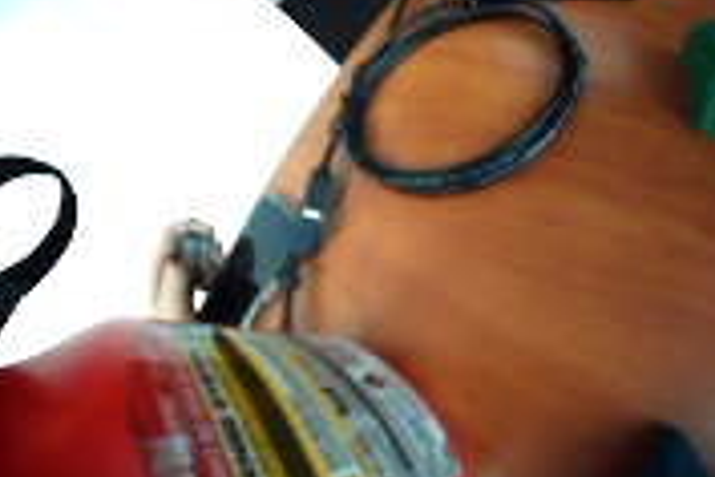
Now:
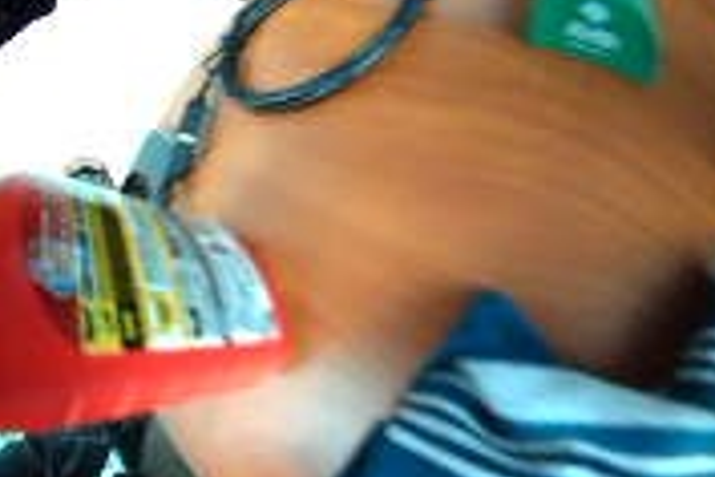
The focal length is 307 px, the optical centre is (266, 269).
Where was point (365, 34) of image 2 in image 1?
[521, 106]
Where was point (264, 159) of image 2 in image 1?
[413, 252]
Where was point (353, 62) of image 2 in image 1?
[517, 143]
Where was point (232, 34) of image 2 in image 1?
[353, 92]
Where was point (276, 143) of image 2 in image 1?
[426, 233]
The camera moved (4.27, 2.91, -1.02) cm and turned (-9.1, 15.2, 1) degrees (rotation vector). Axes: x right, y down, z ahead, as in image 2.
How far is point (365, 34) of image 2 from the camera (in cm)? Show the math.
Same point in image 1: (521, 106)
Lens distortion: too large to triangulate
Depth by eye ≈ 15.4 cm
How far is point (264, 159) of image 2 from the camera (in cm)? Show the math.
Same point in image 1: (413, 252)
Lens distortion: too large to triangulate
Depth by eye ≈ 20.1 cm
